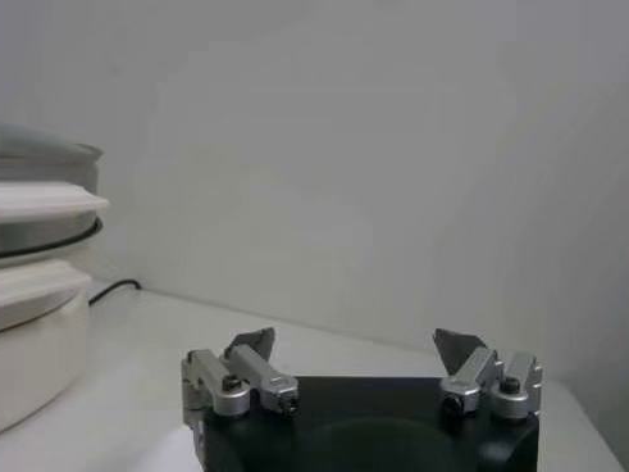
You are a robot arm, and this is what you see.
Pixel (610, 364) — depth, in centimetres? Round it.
The distance from the camera to pixel (610, 364) is 51 centimetres.
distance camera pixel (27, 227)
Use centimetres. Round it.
The distance from the camera to pixel (27, 227) is 31 centimetres.
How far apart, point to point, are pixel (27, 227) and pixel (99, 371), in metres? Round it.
The 3D distance between pixel (27, 227) and pixel (99, 371) comes to 0.19 metres.
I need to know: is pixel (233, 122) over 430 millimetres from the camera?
Yep
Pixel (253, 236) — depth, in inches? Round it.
In camera coordinates, pixel (253, 236) has a depth of 24 inches.
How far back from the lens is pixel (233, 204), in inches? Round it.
From the viewpoint of this photo, pixel (233, 204) is 24 inches away.
